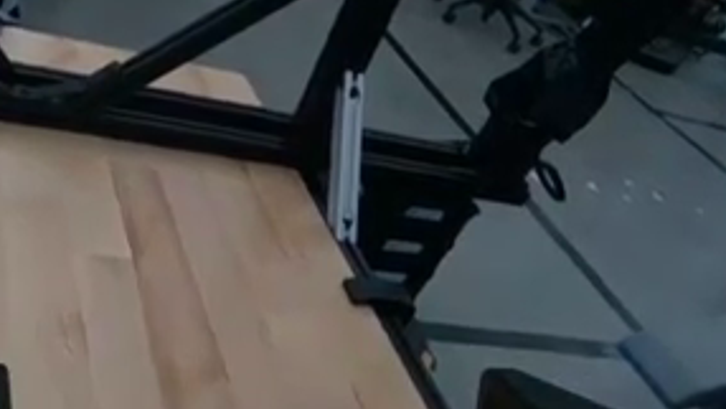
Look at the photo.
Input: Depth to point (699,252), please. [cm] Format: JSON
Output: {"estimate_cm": 367.4}
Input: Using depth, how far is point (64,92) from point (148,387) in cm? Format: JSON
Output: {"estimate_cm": 31.0}
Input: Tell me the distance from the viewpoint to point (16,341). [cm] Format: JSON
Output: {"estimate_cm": 46.8}
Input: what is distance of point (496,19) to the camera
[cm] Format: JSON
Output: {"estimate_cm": 554.5}
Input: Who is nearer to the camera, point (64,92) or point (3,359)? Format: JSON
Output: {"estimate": "point (3,359)"}
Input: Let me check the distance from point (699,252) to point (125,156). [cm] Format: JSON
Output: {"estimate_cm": 335.9}
